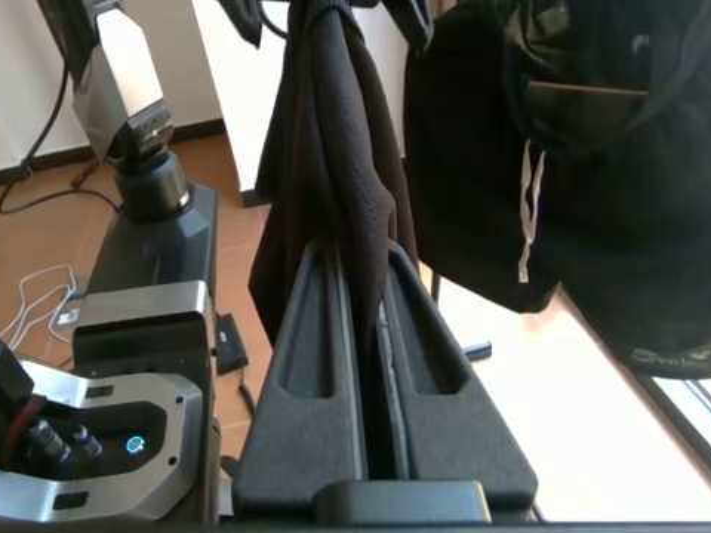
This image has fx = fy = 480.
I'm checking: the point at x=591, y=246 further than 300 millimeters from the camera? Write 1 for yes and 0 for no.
1
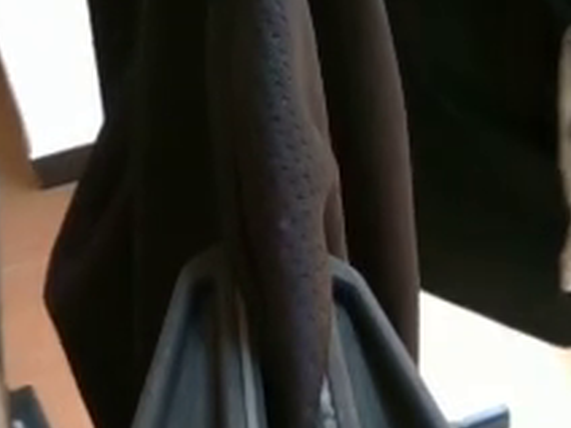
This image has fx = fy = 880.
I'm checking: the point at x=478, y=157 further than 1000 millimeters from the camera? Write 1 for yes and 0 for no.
0
